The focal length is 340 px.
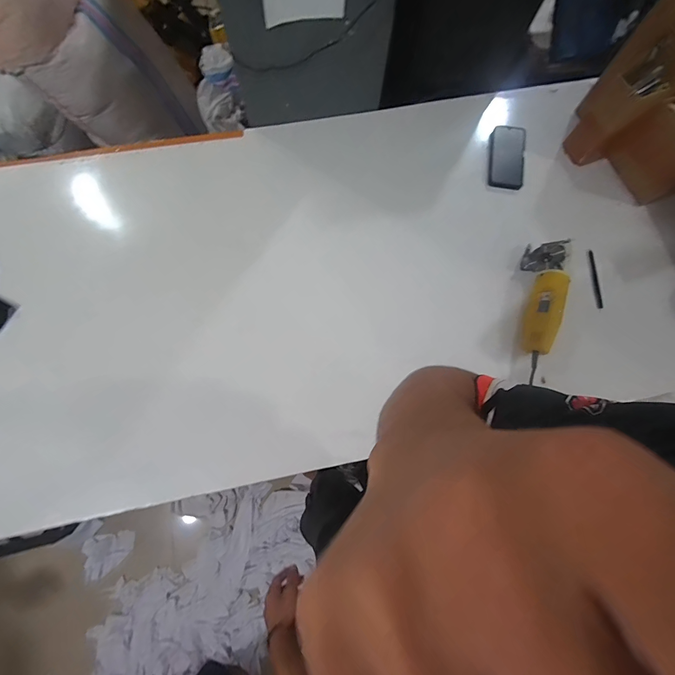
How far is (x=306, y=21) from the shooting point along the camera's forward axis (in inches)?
24.39

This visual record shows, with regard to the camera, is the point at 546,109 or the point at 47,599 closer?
the point at 546,109

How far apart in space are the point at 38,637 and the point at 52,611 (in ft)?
0.243

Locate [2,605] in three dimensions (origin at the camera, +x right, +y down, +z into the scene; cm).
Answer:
(-114.1, 91.3, 114.4)

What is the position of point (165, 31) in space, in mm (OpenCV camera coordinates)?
(-749, -1333, 1465)

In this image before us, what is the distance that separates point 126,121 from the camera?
1250 mm

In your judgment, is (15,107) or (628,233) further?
(15,107)

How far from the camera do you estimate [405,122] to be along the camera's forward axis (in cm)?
79.9

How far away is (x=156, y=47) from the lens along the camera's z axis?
1.313m

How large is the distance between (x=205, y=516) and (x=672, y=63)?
1.817m

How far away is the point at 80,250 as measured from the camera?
760 millimetres

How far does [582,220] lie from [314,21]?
27.28 inches

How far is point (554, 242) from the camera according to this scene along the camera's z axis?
70.1cm

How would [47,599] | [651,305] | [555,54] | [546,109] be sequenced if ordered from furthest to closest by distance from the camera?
[47,599]
[555,54]
[546,109]
[651,305]

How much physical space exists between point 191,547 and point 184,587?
0.437 feet

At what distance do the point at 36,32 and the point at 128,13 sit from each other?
36.7cm

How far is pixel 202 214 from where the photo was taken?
0.867m

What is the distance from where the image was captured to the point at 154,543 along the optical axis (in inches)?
50.45

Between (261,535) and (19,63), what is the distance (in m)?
1.754

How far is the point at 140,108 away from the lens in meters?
1.258

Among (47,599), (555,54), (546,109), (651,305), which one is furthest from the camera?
(47,599)

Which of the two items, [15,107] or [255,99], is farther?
[15,107]

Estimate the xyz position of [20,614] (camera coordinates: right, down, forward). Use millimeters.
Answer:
(-1103, 963, 1168)
